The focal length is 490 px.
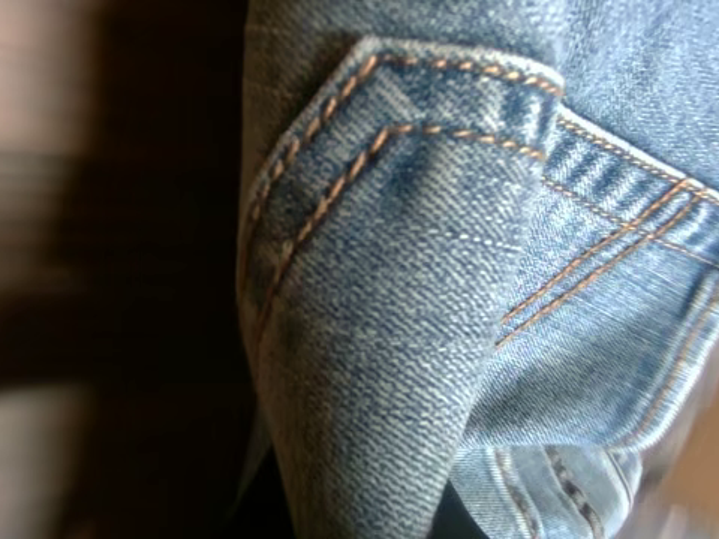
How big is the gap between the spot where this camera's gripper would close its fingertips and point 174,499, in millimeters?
49

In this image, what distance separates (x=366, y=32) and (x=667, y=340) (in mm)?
181

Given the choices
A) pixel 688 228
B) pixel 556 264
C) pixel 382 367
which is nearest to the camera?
pixel 382 367

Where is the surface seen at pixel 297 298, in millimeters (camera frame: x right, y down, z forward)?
(-9, 4, 73)

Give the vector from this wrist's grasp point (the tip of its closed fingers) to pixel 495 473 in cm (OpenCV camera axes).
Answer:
(4.8, 3.5, 6.9)

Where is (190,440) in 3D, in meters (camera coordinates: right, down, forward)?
(-0.038, 0.039, 0.110)

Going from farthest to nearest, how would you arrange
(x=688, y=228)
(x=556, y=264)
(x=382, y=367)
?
(x=688, y=228) → (x=556, y=264) → (x=382, y=367)

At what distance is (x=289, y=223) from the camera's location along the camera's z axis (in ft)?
0.247

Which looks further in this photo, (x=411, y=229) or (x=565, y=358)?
(x=565, y=358)

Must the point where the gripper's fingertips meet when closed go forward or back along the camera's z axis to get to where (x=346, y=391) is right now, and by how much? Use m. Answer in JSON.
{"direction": "back", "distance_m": 0.027}

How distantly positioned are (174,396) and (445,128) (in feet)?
0.250

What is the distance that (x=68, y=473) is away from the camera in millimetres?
91

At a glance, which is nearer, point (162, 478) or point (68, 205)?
point (68, 205)

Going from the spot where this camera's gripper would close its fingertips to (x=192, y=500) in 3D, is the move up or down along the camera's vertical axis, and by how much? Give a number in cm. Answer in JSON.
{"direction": "down", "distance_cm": 2.3}

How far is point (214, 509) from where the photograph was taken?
124 millimetres

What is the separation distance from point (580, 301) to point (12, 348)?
0.565 ft

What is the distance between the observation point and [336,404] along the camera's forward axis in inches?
2.67

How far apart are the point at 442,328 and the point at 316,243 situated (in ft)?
0.075

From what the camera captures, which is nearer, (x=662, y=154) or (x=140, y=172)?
(x=140, y=172)

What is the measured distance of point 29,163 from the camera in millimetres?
67

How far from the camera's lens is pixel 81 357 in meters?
0.085

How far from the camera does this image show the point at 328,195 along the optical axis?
7.6 centimetres

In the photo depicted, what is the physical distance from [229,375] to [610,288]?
0.480ft

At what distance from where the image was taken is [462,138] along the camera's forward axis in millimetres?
78

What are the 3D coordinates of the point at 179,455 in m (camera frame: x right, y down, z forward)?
(-0.041, 0.042, 0.109)

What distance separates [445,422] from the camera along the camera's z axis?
70mm

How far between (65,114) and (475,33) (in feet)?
0.218
